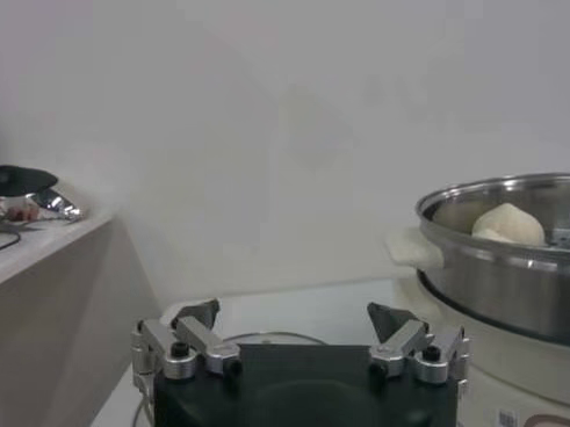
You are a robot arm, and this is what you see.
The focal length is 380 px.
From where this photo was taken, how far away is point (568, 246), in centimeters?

Somewhere near 45.5 centimeters.

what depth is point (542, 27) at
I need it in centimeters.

Approximately 63.6 centimeters.

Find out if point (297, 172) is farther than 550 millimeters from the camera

Yes

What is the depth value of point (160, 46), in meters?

It's about 0.664 meters away.

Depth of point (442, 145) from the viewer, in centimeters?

Roughly 69.0 centimeters from the viewpoint.

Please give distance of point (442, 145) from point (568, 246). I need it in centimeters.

It comes to 29.0 centimeters.

